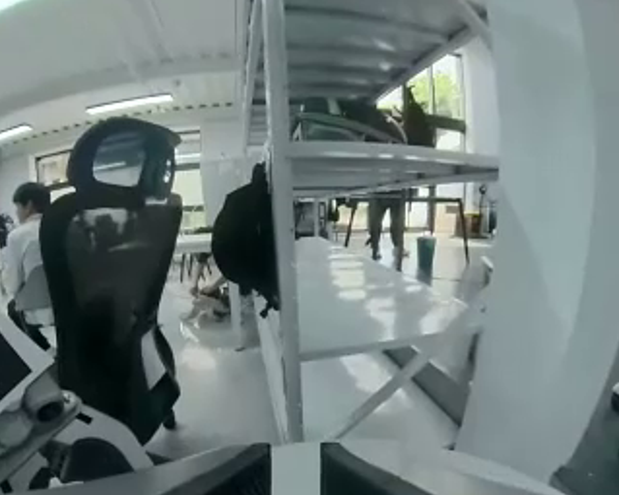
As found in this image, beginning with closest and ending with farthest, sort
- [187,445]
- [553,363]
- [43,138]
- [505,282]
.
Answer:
[553,363], [505,282], [187,445], [43,138]

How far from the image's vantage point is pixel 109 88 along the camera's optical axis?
3.101 metres

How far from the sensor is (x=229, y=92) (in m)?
4.189

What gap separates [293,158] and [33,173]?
5.850m

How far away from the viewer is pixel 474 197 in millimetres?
5236

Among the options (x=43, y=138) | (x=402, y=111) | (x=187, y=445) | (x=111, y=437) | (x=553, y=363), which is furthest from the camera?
(x=43, y=138)

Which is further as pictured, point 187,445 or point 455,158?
point 187,445

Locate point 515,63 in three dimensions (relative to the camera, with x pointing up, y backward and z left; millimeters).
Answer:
(363, -466, -385)

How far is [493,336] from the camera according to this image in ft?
1.819

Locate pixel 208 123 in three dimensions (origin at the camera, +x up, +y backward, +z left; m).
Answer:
(2.055, -4.551, 1.600)

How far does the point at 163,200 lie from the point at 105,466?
25.73 inches

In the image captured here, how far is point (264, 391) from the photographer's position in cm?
138.7

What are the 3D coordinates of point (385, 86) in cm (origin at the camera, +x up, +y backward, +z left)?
(70.1, -121.1, -32.5)

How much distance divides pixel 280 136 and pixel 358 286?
643 mm

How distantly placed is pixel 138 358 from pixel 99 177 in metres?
0.489

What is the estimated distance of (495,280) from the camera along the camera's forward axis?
1.834 feet

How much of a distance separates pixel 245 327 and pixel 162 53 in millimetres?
3169

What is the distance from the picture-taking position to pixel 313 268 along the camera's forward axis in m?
1.261

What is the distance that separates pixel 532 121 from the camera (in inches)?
17.88

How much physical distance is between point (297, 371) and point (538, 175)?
22.95 inches

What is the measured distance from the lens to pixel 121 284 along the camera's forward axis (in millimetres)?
635

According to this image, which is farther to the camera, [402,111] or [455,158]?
[402,111]

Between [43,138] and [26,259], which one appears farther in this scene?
[43,138]
